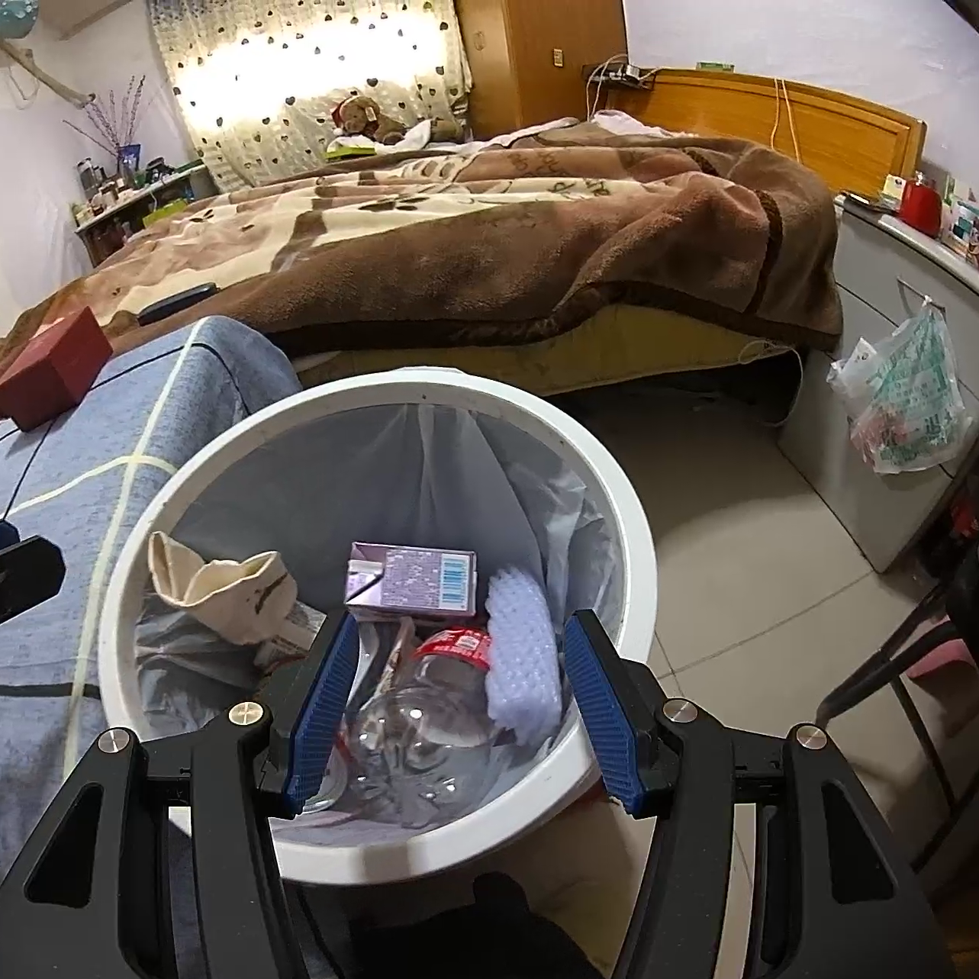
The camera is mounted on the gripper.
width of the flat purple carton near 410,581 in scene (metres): 0.038
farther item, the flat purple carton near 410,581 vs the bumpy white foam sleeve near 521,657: flat purple carton
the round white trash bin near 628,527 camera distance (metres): 0.168
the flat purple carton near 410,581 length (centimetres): 7.2
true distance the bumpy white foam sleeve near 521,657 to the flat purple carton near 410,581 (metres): 0.078
